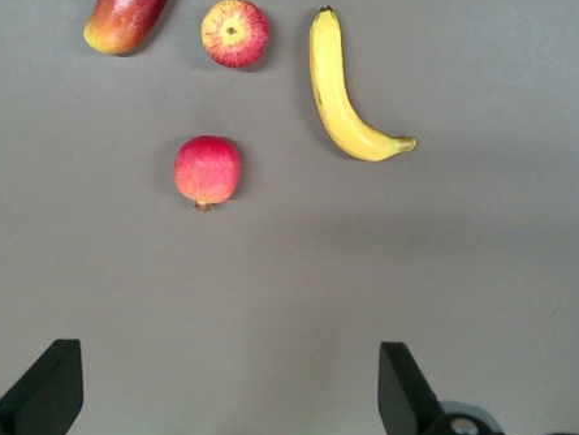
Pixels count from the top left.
how far is the hand from the apple at (x=236, y=28) at the finger tips
[cm] Answer: 42.5 centimetres.
how far is the hand from the banana at (x=359, y=140) at the finger tips
[cm] Answer: 44.0 centimetres.
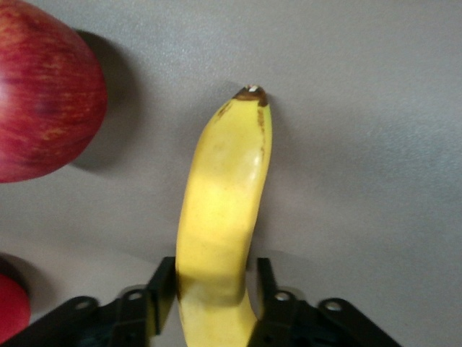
how far is the hand from the banana at (x=228, y=171) at the finger tips
[cm] Answer: 8.0 centimetres.
how far is the hand from the apple at (x=53, y=94) at the finger tips
[cm] Answer: 12.5 centimetres.
